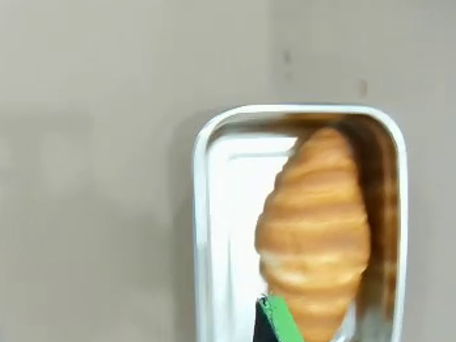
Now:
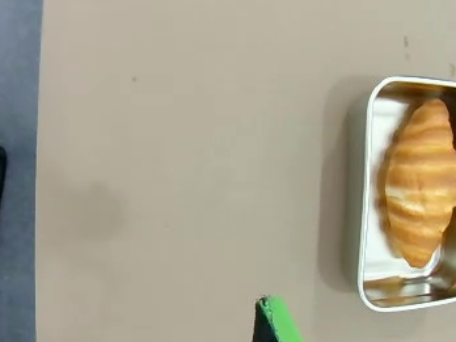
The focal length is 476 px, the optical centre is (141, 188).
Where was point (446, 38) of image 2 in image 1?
[357, 44]
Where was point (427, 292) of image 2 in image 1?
out of view
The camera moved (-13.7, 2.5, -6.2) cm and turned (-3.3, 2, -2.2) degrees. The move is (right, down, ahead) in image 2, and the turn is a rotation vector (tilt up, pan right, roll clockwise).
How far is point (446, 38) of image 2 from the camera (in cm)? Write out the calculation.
In image 1: (357, 44)
Lens distortion: too large to triangulate
Depth by eye ≈ 36.9 cm
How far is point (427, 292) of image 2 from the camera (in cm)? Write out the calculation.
In image 1: out of view, so can't triangulate
Depth by eye ≈ 35.2 cm
